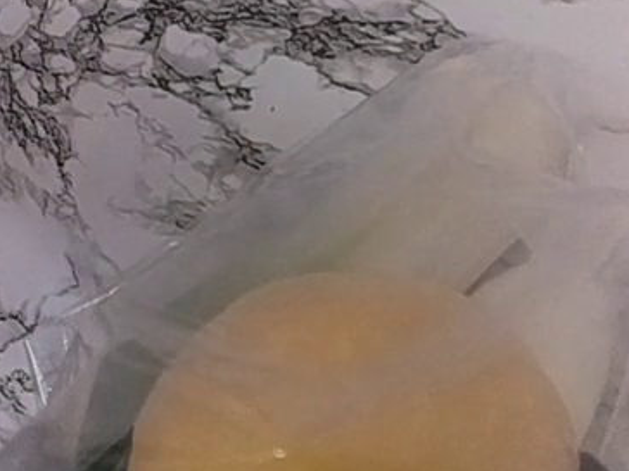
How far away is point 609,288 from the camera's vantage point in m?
0.190

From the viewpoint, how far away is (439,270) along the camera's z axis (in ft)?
0.667

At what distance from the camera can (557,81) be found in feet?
0.723

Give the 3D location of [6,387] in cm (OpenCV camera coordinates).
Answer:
(-13.2, 6.6, 22.7)

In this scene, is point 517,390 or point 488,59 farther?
point 488,59

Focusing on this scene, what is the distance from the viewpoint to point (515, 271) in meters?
0.196

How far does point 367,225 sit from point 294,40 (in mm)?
94

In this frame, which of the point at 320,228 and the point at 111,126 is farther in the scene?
the point at 111,126

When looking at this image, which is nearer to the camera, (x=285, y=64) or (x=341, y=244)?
(x=341, y=244)

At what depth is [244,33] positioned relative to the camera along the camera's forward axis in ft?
0.855

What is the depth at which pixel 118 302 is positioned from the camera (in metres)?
0.228

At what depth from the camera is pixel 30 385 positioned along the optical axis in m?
0.225

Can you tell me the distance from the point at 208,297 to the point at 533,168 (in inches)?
5.09

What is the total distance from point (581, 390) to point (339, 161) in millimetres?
124

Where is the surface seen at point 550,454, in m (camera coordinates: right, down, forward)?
(0.032, 0.030, 0.073)

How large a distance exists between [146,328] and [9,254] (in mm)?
84

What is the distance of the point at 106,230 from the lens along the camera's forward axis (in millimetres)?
241
